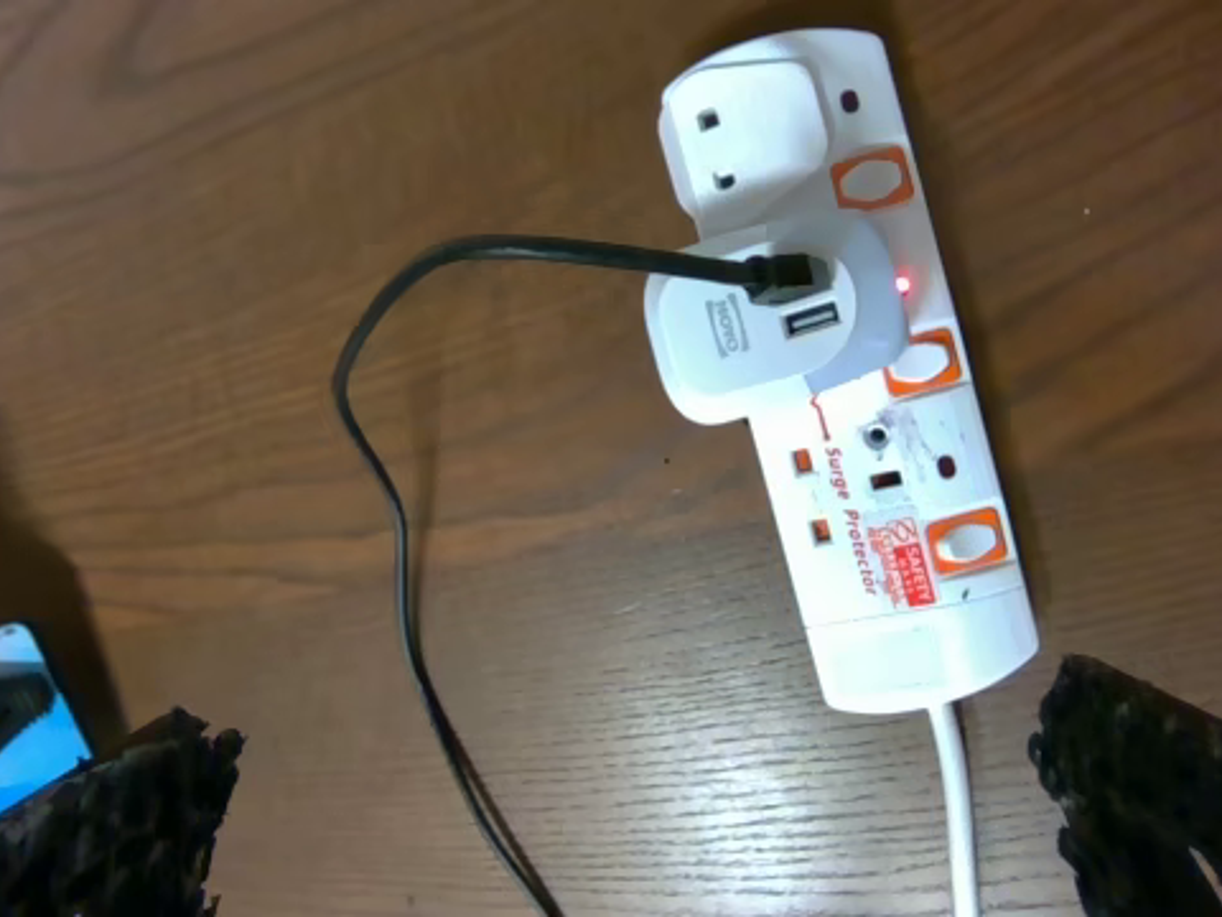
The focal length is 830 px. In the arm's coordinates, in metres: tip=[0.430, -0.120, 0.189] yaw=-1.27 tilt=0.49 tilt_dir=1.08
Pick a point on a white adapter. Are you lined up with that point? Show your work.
White adapter: pixel (838, 368)
Going straight down, the gripper lands at: (795, 522)
Gap right in the image ≈ 0.014 m
Gap up in the image ≈ 0.047 m
Image right, in the arm's axes = (cos(yaw), sin(yaw)) = (cos(-1.27), sin(-1.27)) = (0.296, -0.955)
Image up, in the arm's axes = (-sin(yaw), cos(yaw)) = (0.955, 0.296)
Move = gap right × image right + gap up × image up = 0.014 × (0.296, -0.955) + 0.047 × (0.955, 0.296) = (0.049, 0.001) m
Target = tip + move = (0.430, -0.120) + (0.049, 0.001) = (0.479, -0.119) m
Length of the move = √(0.049² + 0.001²) = 0.049 m
Lined up (within 0.02 m)? 0.049 ≥ 0.02, so no
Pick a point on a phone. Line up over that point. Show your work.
Phone: pixel (39, 755)
Going straight down, the gripper lands at: (795, 522)
Gap right in the image ≈ -0.355 m
Gap up in the image ≈ -0.137 m
Image right, in the arm's axes = (cos(yaw), sin(yaw)) = (cos(-1.27), sin(-1.27)) = (0.296, -0.955)
Image up, in the arm's axes = (-sin(yaw), cos(yaw)) = (0.955, 0.296)
Move = gap right × image right + gap up × image up = -0.355 × (0.296, -0.955) + (-0.137) × (0.955, 0.296) = (-0.236, 0.298) m
Target = tip + move = (0.430, -0.120) + (-0.236, 0.298) = (0.194, 0.178) m
Length of the move = √((-0.236)² + 0.298²) = 0.380 m
Lined up already (within 0.02 m)? 0.380 ≥ 0.02, so no
